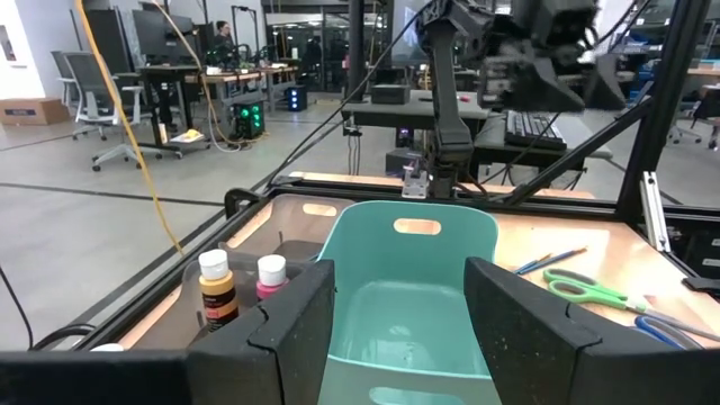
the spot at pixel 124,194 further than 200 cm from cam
Yes
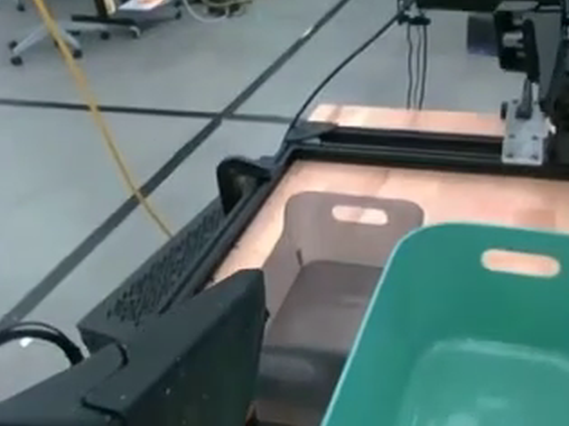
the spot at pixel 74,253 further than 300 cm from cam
No
